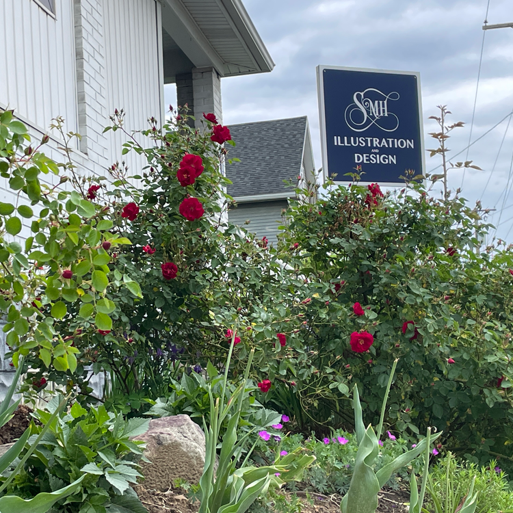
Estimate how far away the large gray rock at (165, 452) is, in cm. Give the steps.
Edge pixels: (164, 417), (163, 490)
Physical size ≈ 29.2 cm
Size in pixels = √((164 - 163)² + (490 - 417)²) = 73 px
Focal length ≈ 620 px
Depth = focal length × physical size / size in pixels = 620 × 29.2 / 73 = 248.0 cm
